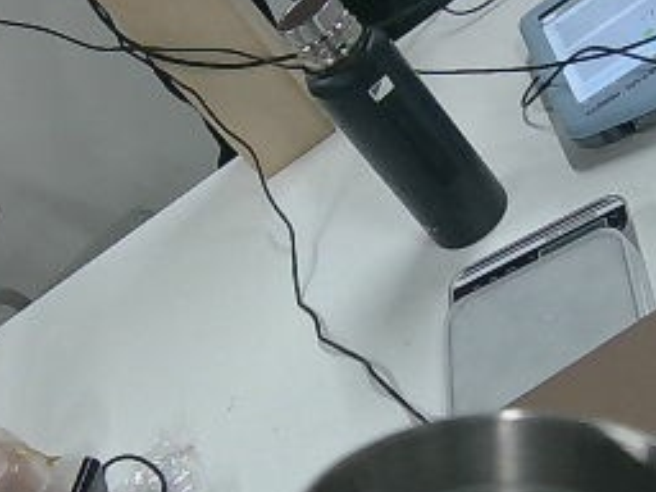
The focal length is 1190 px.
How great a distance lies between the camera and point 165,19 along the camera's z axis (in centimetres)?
112.4

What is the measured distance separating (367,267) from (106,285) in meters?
0.398

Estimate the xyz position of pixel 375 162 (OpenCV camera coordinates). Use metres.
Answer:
(0.036, -0.063, 0.899)

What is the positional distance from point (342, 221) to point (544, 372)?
384mm

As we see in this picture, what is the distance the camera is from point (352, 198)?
1.097m

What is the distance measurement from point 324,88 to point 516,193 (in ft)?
0.623

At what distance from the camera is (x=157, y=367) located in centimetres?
111.4

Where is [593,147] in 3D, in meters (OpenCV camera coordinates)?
(0.207, -0.077, 0.920)

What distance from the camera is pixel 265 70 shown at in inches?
45.59

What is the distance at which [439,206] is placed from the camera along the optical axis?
91.1cm

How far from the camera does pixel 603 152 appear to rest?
91.0 cm

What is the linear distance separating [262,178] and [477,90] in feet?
0.838

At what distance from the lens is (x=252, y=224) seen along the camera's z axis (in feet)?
3.880

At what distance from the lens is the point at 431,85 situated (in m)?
1.150

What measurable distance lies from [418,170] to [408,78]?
0.070 m

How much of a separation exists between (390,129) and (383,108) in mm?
18

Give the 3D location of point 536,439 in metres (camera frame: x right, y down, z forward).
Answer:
(0.036, 0.033, 0.201)

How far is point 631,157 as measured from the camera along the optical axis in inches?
34.74
